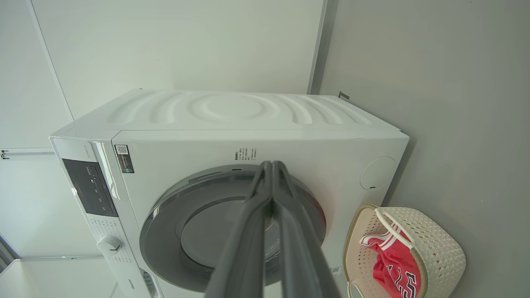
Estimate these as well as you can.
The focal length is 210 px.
Q1. What's the z-distance of the white dial from the camera? Tell me briefly.
A1. Somewhere near 49.3 centimeters.

Q2. What width must the gripper clear to close on the white dial? Tell me briefly.
A2. Probably around 5.0 centimeters.

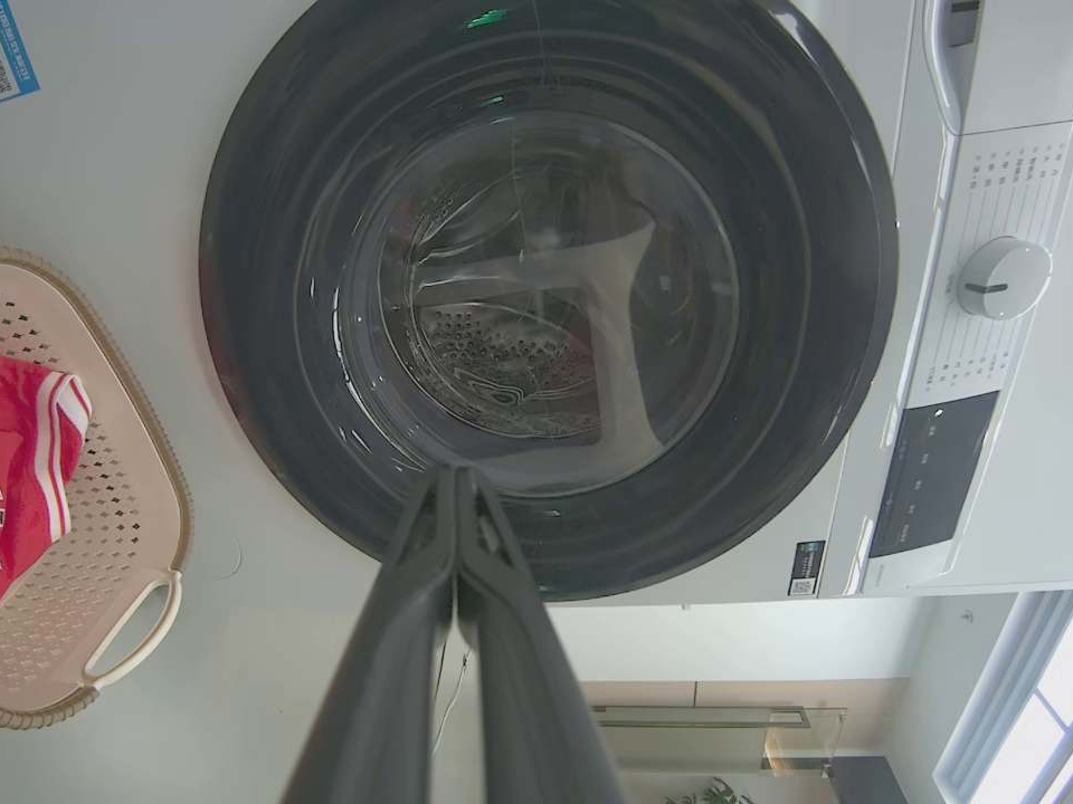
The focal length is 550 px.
Q3. What's the z-distance of the basket from the camera? Tell me briefly.
A3. Somewhere near 37.2 centimeters.

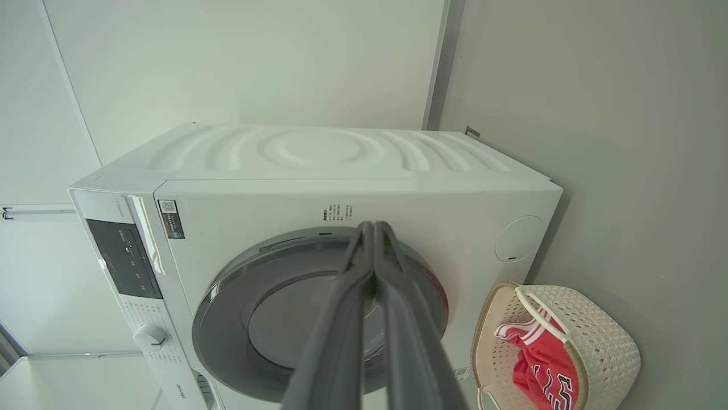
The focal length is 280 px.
Q4. What's the z-distance of the white dial from the camera? Tell me briefly.
A4. Somewhere near 49.3 centimeters.

